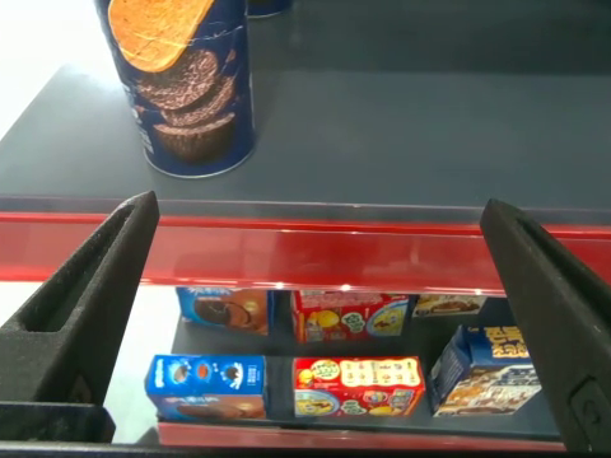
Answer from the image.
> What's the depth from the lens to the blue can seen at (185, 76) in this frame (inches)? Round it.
~7 inches
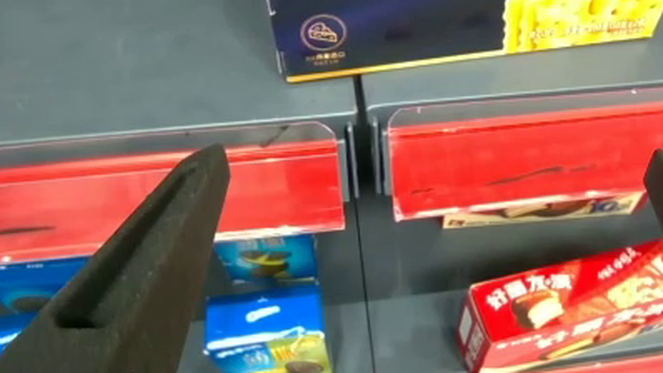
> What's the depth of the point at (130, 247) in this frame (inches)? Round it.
~4 inches
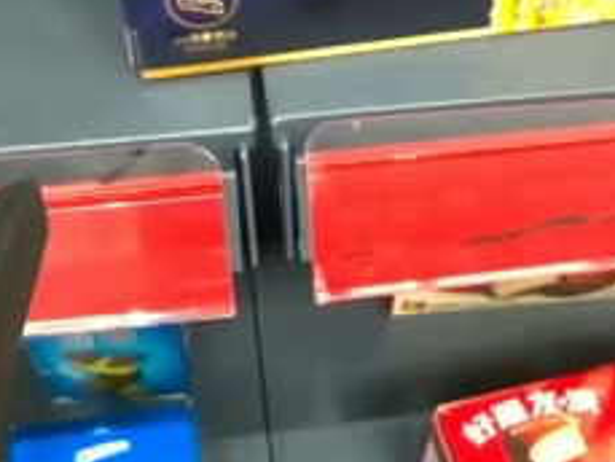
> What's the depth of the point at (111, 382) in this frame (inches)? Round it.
~22 inches
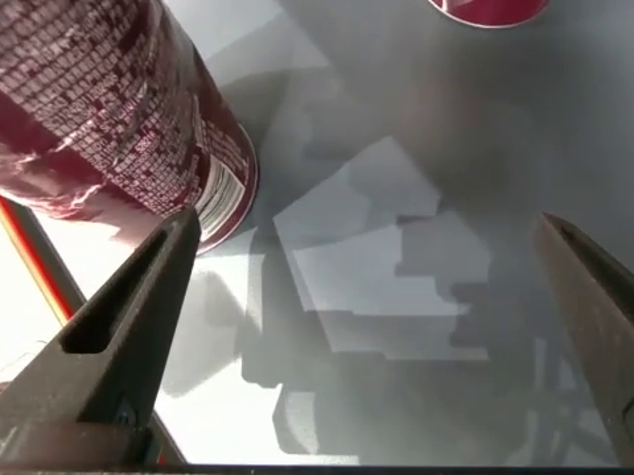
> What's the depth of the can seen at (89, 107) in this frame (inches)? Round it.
~3 inches
